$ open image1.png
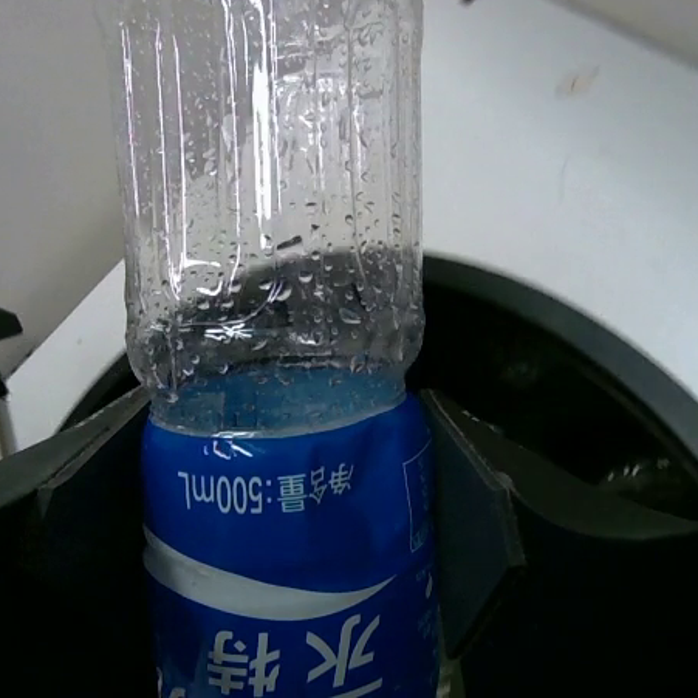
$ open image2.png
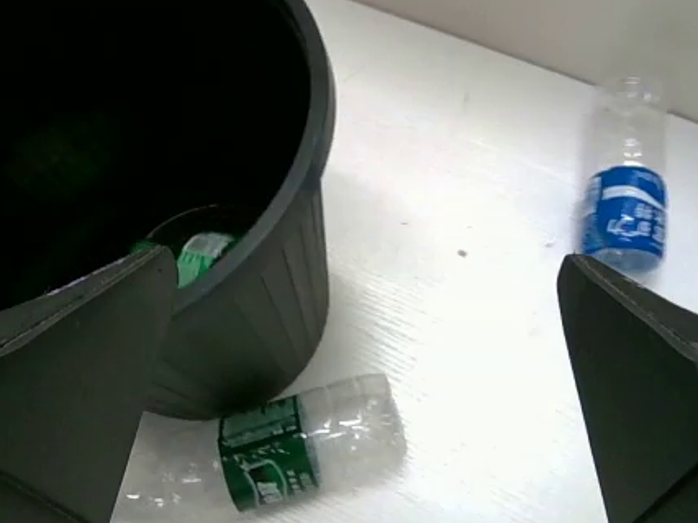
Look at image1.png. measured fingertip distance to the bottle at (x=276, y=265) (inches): 2.1
